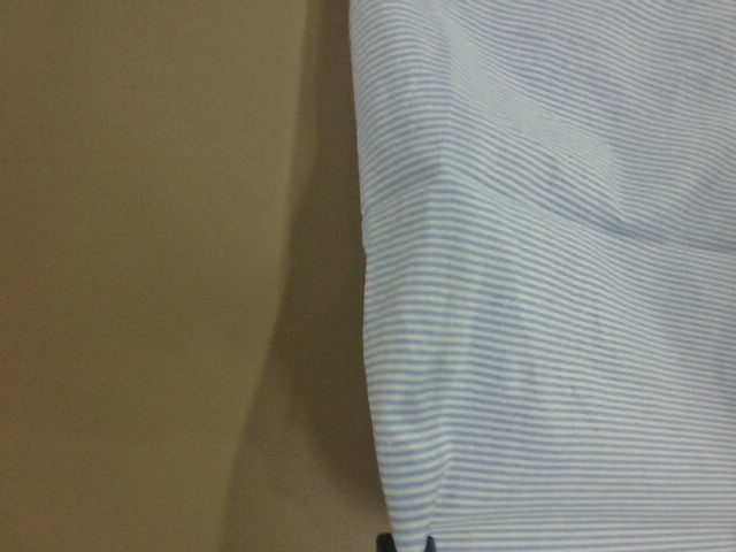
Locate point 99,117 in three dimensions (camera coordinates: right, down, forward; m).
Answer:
(-0.092, -0.055, 0.182)

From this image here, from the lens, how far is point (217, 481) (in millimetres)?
192

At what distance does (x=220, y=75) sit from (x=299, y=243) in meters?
0.07

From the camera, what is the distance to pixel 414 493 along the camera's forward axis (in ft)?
0.56

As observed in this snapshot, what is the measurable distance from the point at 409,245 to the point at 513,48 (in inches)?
3.88

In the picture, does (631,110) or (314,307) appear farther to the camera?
(631,110)

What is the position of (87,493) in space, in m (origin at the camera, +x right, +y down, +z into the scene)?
(-0.096, 0.074, 0.182)

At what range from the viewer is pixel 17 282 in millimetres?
177

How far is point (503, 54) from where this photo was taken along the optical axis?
0.714 ft

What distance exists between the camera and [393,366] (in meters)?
0.18

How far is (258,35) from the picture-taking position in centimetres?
19.4

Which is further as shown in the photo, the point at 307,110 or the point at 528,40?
the point at 528,40

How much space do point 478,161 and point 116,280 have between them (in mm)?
135

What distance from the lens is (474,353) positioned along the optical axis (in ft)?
0.65

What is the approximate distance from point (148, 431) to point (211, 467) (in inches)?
0.99

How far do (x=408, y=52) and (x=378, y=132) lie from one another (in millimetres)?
31

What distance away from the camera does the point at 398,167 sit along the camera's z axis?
0.628 feet

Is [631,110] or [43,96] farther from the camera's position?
[631,110]

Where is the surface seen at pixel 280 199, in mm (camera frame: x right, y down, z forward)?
(-32, -29, 196)

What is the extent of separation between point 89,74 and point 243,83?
5.1 cm

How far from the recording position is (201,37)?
19.0 cm
